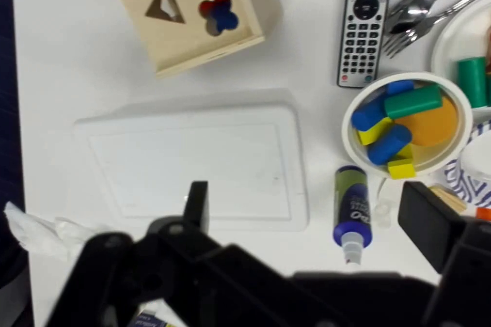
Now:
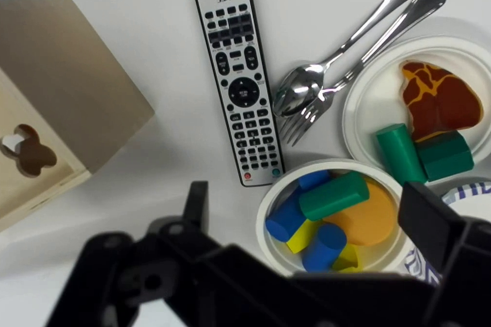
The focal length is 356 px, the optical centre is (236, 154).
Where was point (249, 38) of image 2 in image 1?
out of view
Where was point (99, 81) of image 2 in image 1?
out of view
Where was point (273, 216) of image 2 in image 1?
[360, 110]
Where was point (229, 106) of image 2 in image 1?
[350, 17]
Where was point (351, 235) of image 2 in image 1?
[415, 134]
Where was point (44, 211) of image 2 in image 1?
[167, 79]
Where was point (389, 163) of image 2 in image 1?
[462, 86]
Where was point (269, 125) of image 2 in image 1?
[377, 38]
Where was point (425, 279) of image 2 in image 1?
[457, 185]
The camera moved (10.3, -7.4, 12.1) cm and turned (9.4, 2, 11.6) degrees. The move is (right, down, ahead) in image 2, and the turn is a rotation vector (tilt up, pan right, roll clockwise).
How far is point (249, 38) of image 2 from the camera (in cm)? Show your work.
In image 1: out of view, so can't triangulate
Estimated depth ≈ 32.5 cm
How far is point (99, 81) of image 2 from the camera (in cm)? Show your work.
In image 1: out of view, so can't triangulate
Estimated depth ≈ 32.4 cm
